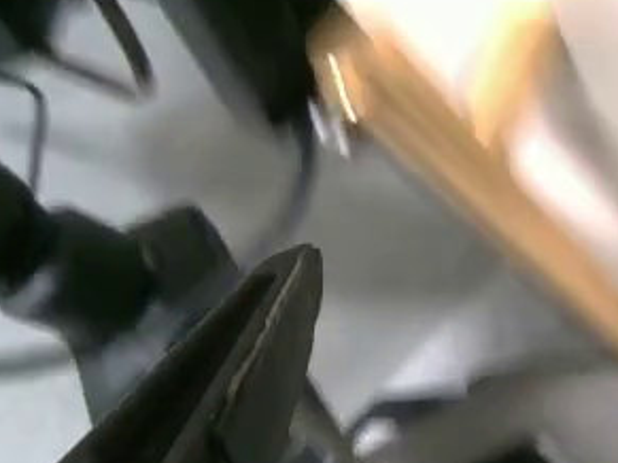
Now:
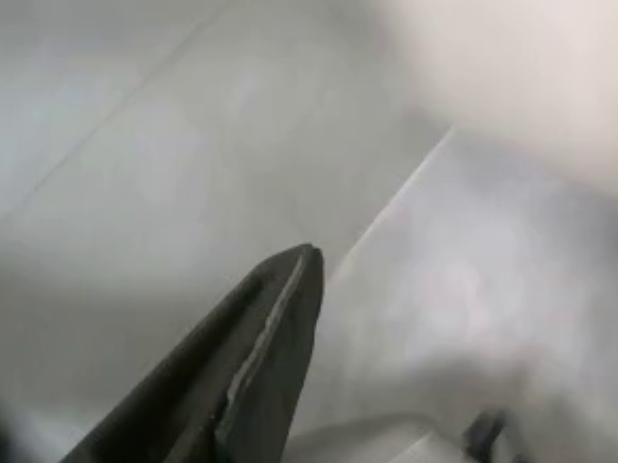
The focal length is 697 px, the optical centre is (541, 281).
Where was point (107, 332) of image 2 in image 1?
[366, 237]
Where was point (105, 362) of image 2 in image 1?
[363, 263]
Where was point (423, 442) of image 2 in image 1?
out of view
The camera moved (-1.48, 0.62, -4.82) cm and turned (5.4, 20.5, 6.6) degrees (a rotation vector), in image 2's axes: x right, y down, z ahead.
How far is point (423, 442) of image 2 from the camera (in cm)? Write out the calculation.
Same point in image 1: out of view, so can't triangulate
Depth by eye ≈ 64.9 cm
